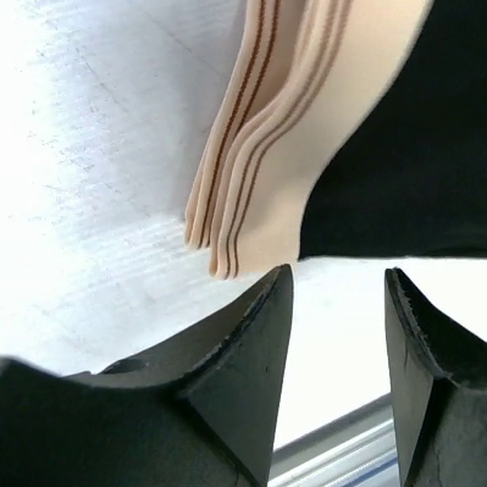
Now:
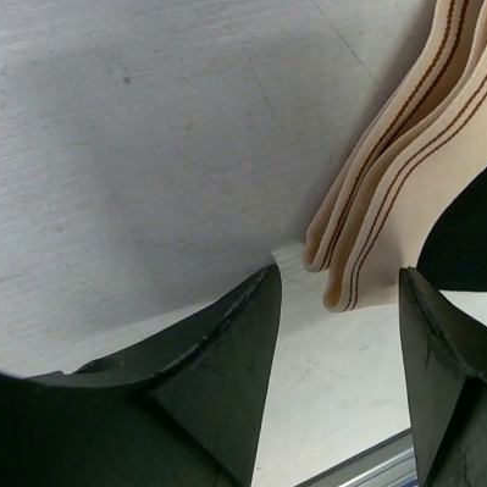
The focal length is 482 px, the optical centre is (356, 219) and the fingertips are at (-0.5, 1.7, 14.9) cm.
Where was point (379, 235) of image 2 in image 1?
[247, 212]
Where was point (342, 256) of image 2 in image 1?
[217, 233]
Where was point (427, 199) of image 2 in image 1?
[292, 176]
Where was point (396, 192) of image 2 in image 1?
[253, 173]
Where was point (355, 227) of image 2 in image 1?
[223, 206]
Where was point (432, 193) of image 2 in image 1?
[295, 170]
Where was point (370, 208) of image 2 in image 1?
[230, 188]
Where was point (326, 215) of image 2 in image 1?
[196, 196]
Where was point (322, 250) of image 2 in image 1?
[197, 228]
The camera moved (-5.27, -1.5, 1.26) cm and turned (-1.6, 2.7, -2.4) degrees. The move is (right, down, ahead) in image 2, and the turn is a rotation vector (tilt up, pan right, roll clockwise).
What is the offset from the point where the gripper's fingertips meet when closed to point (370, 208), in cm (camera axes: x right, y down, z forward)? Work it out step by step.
Same point in image 1: (230, 188)
Lens distortion: small
With the camera's turn undone = (230, 188) rotated by (1.6, -2.7, 2.4) degrees = (207, 168)
Disparity in x = 207 - 370 = -163 px
Pixels from centre = 207 - 356 = -149 px
Depth = (focal length · move right - pixels from centre · move ahead) / disparity = (482 · (-5.27) - (-149) · 1.26) / (-163) = (-2540.14 - (-187.74)) / (-163) = -2352.4 / (-163) = 14.4 cm
Right of the camera = (x - centre x) · depth / focal length = (370 - 356) · 14.4 / 482 = 0.4 cm
Down from the camera = (y - centre y) · depth / focal length = (208 - 219) · 14.4 / 482 = -0.3 cm
Offset = (right, down, depth) - fingertips = (0.4, -0.3, 14.4) - (-0.5, 1.7, 14.9) = (0.9, -2.0, -0.5) cm
Is that point where the fingertips would close? maybe
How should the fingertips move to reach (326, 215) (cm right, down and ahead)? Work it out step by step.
Same point in image 1: (196, 196)
Lens distortion: small
With the camera's turn undone = (196, 196) rotated by (1.6, -2.7, 2.4) degrees = (171, 175)
Disparity in x = 171 - 326 = -155 px
Pixels from centre = 171 - 356 = -185 px
Depth = (focal length · move right - pixels from centre · move ahead) / disparity = (482 · (-5.27) - (-185) · 1.26) / (-155) = (-2540.14 - (-233.1)) / (-155) = -2307.04 / (-155) = 14.9 cm
Right of the camera = (x - centre x) · depth / focal length = (326 - 356) · 14.9 / 482 = -0.9 cm
Down from the camera = (y - centre y) · depth / focal length = (215 - 219) · 14.9 / 482 = -0.1 cm
Offset = (right, down, depth) - fingertips = (-0.9, -0.1, 14.9) - (-0.5, 1.7, 14.9) = (-0.4, -1.8, 0.0) cm
Is that point where the fingertips would close? maybe
